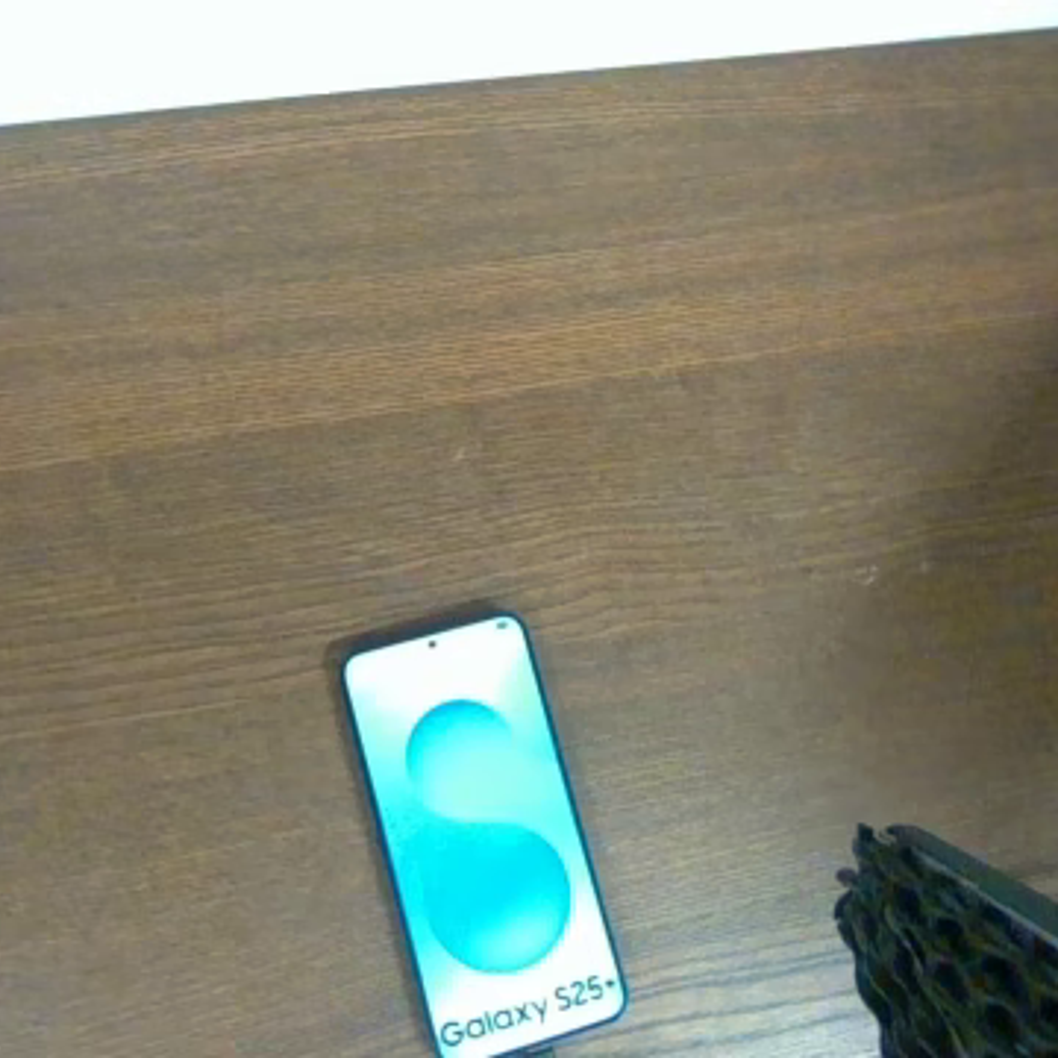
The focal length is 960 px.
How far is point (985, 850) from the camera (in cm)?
39.4
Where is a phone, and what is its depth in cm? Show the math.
Location: (445, 700)
Edges: (390, 862), (574, 811)
Span in the image = sqrt((574 - 390)^2 + (862 - 811)^2) = 191 px
True span ≈ 7.3 cm
Distance from the camera = focal length * true span / span in the image = 960 * 7.3 / 191 = 36.7 cm
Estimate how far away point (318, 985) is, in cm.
35.5
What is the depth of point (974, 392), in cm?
43.2
